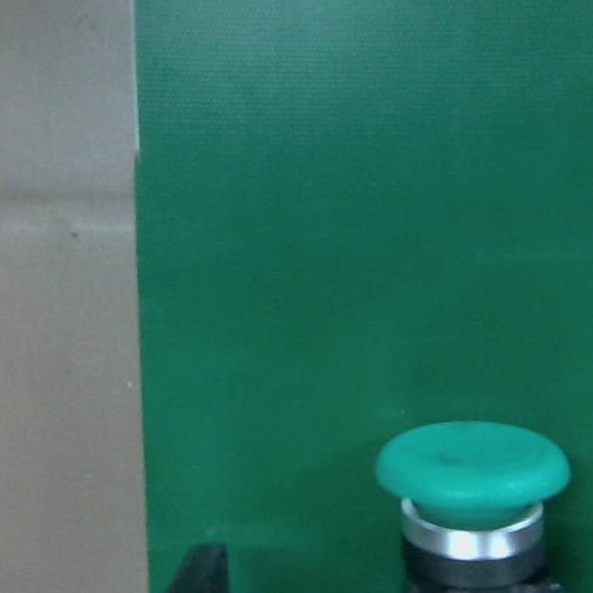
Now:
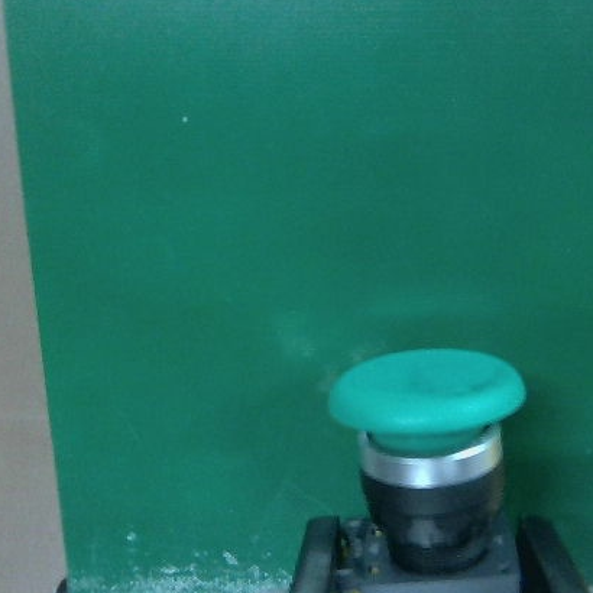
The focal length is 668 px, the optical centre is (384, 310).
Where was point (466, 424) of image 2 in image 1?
moved
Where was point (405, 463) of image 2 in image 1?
moved
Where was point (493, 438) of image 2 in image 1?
moved
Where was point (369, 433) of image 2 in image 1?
moved
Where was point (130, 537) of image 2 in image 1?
out of view
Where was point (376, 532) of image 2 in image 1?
on the gripper
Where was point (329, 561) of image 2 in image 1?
on the gripper
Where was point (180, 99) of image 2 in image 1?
out of view
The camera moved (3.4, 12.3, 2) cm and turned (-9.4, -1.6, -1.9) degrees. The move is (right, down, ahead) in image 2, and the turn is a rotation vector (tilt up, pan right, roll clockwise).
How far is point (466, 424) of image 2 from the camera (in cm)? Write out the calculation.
Match in image 1: it moved, so can't triangulate
Estimated depth ≈ 13.2 cm
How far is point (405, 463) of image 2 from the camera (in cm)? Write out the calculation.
Match in image 1: it moved, so can't triangulate
Estimated depth ≈ 13.1 cm
